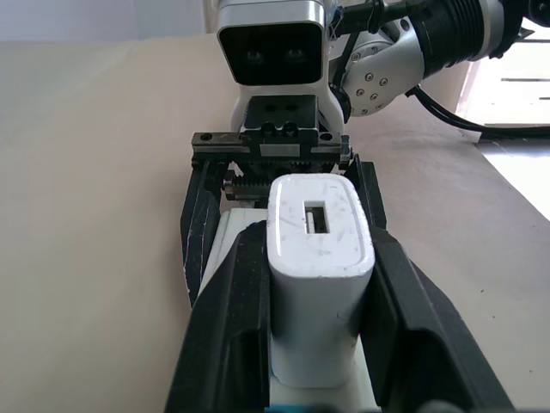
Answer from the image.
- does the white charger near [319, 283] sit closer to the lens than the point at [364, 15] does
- yes
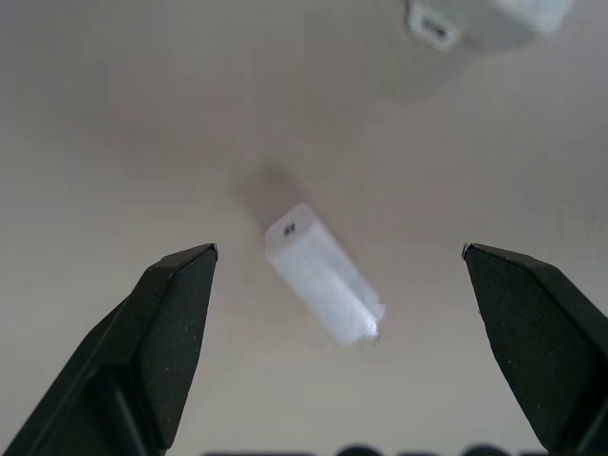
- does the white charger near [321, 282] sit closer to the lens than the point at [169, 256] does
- no
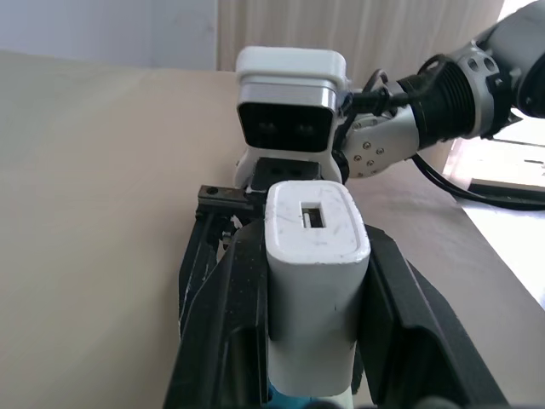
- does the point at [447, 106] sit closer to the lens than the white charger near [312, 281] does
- no
